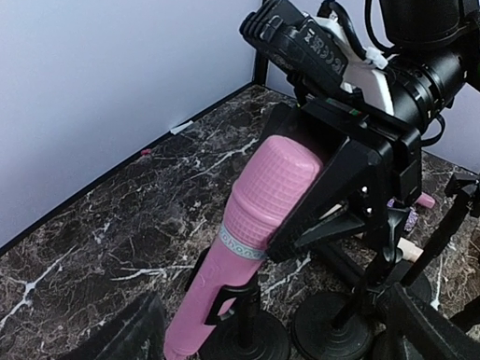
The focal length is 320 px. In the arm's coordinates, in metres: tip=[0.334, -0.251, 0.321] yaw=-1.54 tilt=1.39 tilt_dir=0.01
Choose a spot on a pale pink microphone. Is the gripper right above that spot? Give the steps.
Pale pink microphone: at (281, 171)
Going straight down, the gripper lands: below the image
Offset right in the image ≈ 0.006 m
Offset up in the image ≈ 0.084 m
Image right, in the arm's axes = (cos(yaw), sin(yaw)) = (cos(-1.54), sin(-1.54)) = (0.031, -1.000)
Image up, in the arm's axes = (-sin(yaw), cos(yaw)) = (1.000, 0.031)
Move = offset right × image right + offset up × image up = 0.006 × (0.031, -1.000) + 0.084 × (1.000, 0.031) = (0.084, -0.003) m
Goal = tip + move = (0.334, -0.251) + (0.084, -0.003) = (0.418, -0.254) m
Distance to move = √(0.084² + (-0.003)²) = 0.084 m
Lined up (within 0.02 m)? 0.084 ≥ 0.02, so no
